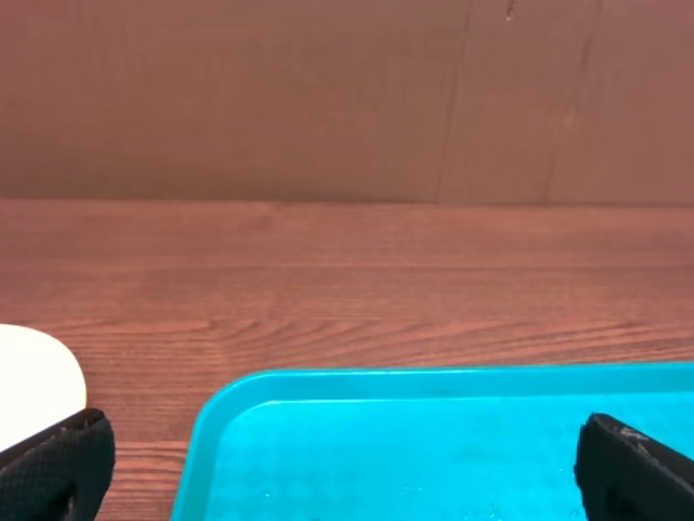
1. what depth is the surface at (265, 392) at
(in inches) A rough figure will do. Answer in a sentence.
The camera is 12 inches from the surface at (265, 392).
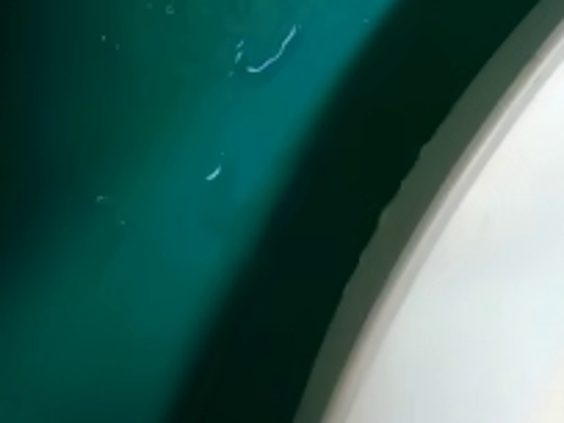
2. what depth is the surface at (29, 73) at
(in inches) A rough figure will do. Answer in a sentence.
The camera is 3 inches from the surface at (29, 73).
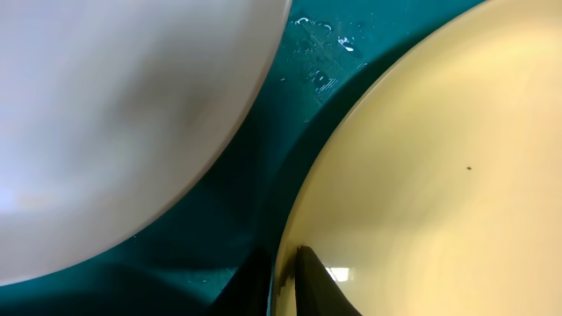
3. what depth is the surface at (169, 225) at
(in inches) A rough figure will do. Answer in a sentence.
The camera is 4 inches from the surface at (169, 225).
